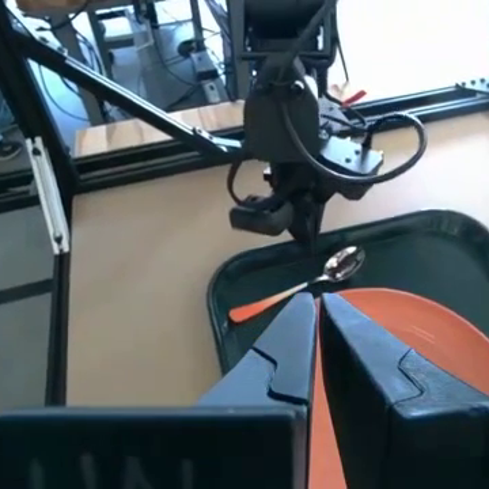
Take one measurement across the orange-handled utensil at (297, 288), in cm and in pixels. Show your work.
True size ≈ 18.2 cm
Edges: (236, 322), (364, 253)
Size in the image = √((364 - 236)² + (322 - 253)²) = 145 px
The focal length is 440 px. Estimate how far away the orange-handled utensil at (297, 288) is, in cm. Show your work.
Distance from the camera = focal length · true size / size in the image = 440 · 18.2 / 145 = 55.2 cm
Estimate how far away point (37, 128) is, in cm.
57.6
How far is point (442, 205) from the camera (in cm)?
67.5
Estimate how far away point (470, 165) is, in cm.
74.4
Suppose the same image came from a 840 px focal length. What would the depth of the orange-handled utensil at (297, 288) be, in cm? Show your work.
Distance from the camera = focal length · true size / size in the image = 840 · 18.2 / 145 = 105.4 cm
